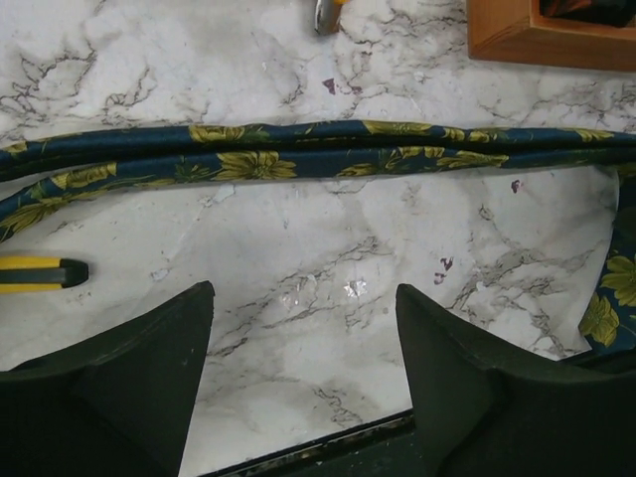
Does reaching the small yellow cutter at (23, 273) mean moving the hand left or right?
left
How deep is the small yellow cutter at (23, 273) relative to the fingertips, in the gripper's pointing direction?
It's 0.017 meters.
